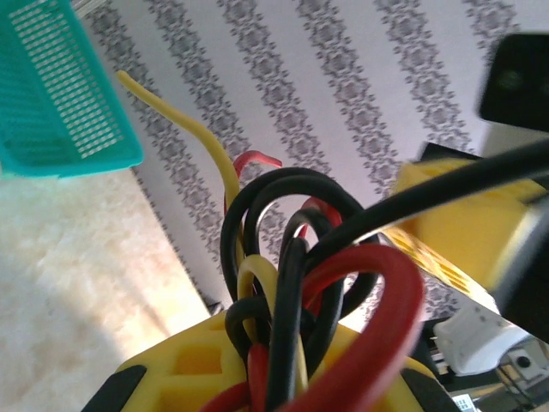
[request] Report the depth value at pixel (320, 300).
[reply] 0.070 metres
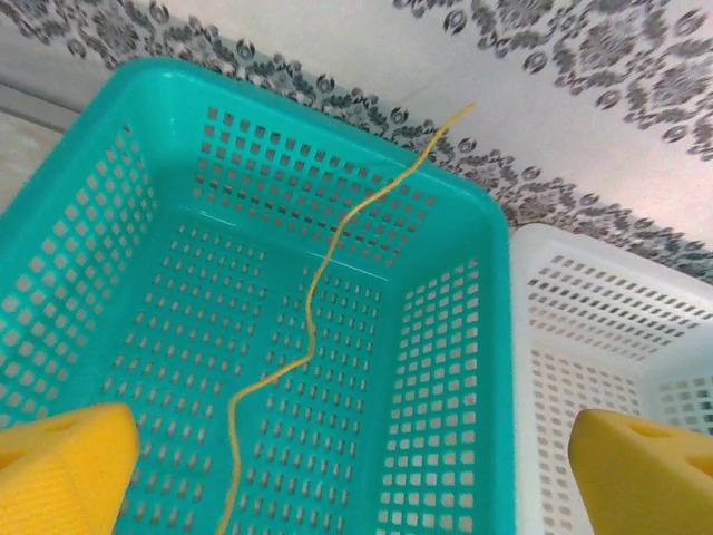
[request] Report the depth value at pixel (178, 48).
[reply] 0.310 metres
